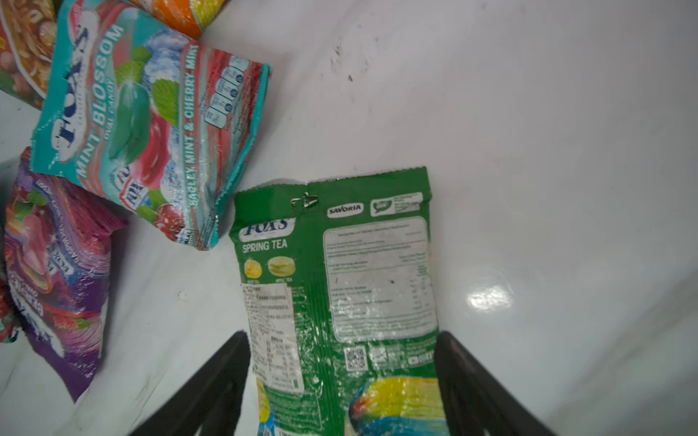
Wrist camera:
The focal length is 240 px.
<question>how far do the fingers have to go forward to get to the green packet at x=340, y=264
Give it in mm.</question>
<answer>45 mm</answer>
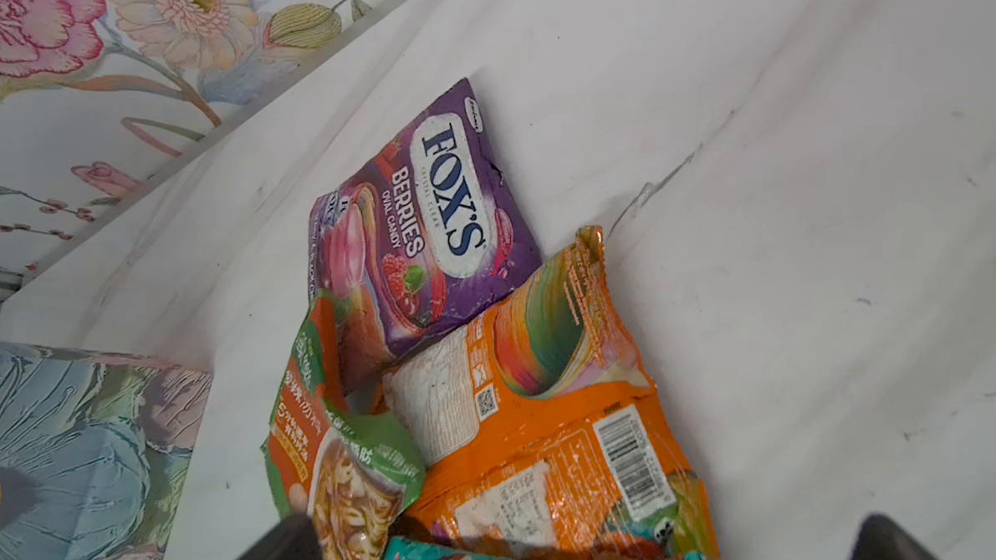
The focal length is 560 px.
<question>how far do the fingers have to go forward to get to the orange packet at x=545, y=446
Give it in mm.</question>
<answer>101 mm</answer>
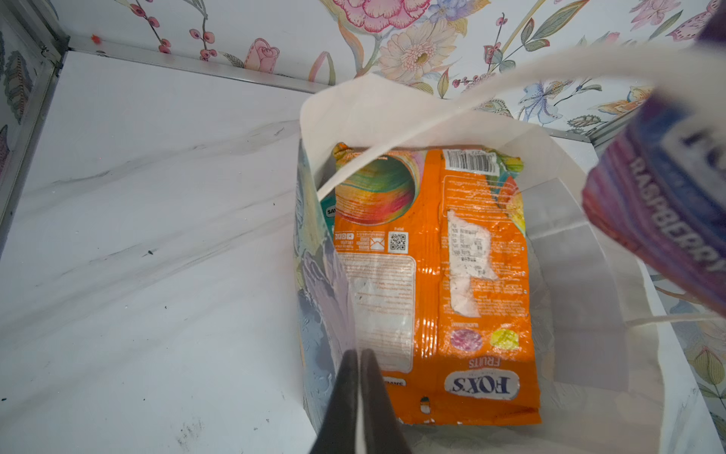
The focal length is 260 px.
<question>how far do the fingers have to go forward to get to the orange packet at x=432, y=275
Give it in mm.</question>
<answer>55 mm</answer>
